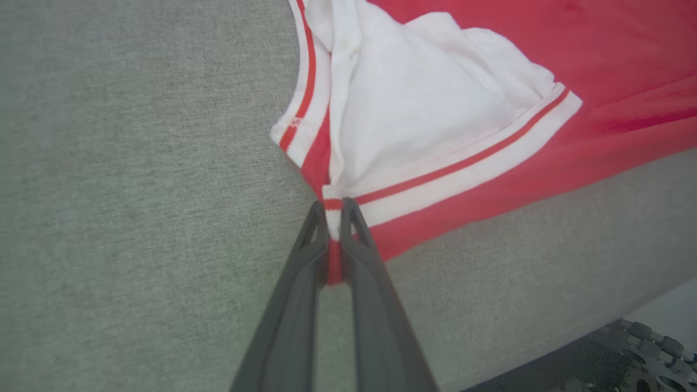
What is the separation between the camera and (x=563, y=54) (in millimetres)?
166

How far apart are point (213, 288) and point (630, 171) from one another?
0.250 m

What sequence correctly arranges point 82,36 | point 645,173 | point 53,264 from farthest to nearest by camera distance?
1. point 645,173
2. point 82,36
3. point 53,264

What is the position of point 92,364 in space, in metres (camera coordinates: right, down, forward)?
(-0.109, 0.076, 0.105)

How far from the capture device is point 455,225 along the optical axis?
5.23 inches

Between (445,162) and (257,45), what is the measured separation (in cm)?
11.7

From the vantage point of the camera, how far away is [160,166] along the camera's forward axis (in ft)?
0.405

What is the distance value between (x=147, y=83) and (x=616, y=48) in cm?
29.3

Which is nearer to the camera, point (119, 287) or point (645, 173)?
point (119, 287)

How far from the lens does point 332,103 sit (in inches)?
4.82

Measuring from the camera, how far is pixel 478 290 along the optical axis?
0.135 meters

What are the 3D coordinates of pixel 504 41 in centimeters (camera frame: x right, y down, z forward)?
(8.8, -8.2, 14.8)

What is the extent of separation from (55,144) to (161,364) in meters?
0.114

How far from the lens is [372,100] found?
0.118 m

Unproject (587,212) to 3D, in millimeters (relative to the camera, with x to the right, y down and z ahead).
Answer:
(141, 15, 152)

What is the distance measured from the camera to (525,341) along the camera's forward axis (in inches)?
5.29

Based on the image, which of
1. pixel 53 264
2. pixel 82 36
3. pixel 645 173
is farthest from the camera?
pixel 645 173

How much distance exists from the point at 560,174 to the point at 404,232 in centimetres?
9.2

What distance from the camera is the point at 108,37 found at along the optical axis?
0.136 metres

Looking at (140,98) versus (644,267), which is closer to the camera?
(140,98)

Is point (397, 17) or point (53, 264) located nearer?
point (53, 264)

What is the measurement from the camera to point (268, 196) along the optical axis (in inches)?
5.03

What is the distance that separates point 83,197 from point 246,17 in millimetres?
123
